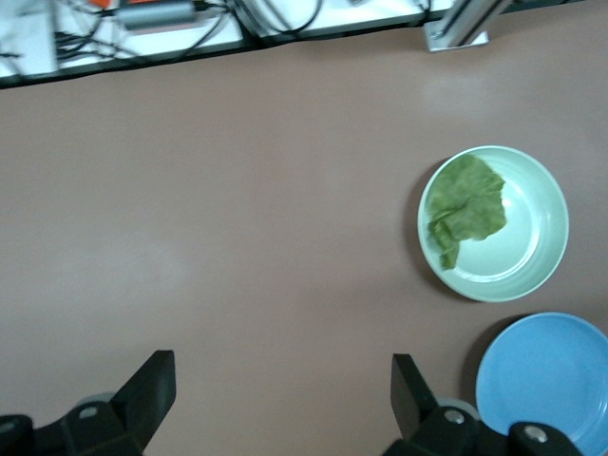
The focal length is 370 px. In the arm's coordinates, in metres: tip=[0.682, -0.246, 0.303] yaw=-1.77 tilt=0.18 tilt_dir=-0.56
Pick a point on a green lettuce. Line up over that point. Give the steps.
Green lettuce: pixel (465, 199)
Spot straight below the gripper: (284, 301)
Gap right in the picture ≈ 0.237 m
Gap up in the picture ≈ 0.126 m
Picture right, in the arm's axes = (cos(yaw), sin(yaw)) = (cos(-1.77), sin(-1.77)) = (-0.198, -0.980)
Picture up, in the arm's axes = (-sin(yaw), cos(yaw)) = (0.980, -0.198)
Move = gap right × picture right + gap up × picture up = 0.237 × (-0.198, -0.980) + 0.126 × (0.980, -0.198) = (0.077, -0.257) m
New position = tip + move = (0.682, -0.246) + (0.077, -0.257) = (0.759, -0.503) m
Distance to move = √(0.077² + (-0.257)²) = 0.268 m
Lined up already (within 0.02 m)? 0.268 ≥ 0.02, so no
